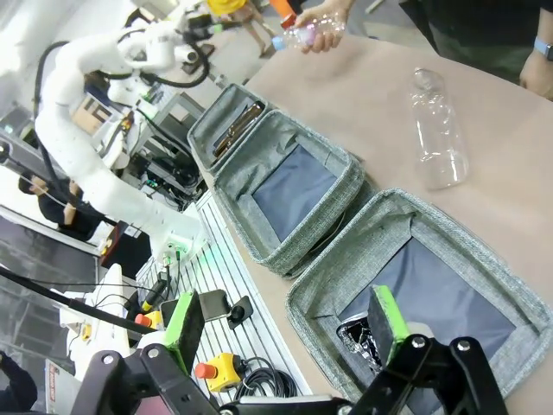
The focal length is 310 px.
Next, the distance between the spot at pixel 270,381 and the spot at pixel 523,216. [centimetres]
56.7
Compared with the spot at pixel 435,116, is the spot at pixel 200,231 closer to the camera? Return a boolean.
False
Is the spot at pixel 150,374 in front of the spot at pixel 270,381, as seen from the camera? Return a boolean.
True
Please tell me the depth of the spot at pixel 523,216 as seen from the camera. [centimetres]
32.7
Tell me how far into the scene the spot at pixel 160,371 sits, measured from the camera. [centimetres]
8.4
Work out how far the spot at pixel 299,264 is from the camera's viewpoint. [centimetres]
52.3
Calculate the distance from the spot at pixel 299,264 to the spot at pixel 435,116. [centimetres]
35.8
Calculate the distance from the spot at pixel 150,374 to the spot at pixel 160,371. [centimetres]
0.5
